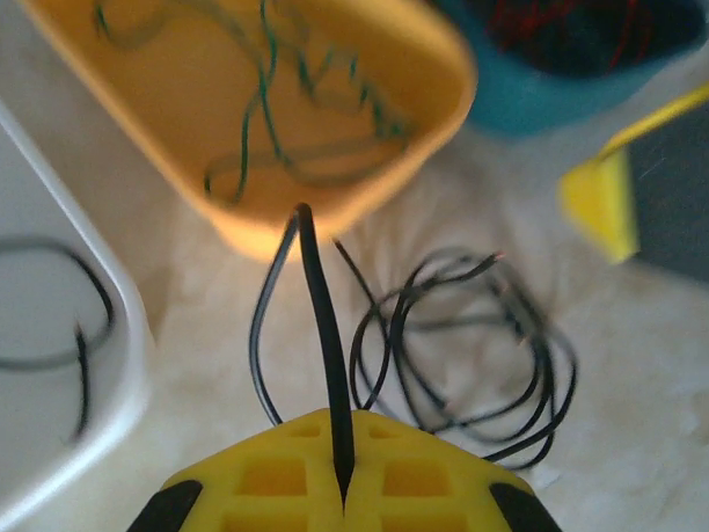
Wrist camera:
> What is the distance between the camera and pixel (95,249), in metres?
Maybe 0.172 metres.
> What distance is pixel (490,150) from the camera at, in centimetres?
Estimated at 29.9 centimetres.
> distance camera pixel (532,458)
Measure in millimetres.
About 229 millimetres.
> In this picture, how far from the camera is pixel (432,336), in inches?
The camera is 9.7 inches from pixel (432,336).
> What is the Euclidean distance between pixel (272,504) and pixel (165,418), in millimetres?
About 177 millimetres, straight-line.
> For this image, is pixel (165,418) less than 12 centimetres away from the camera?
No.
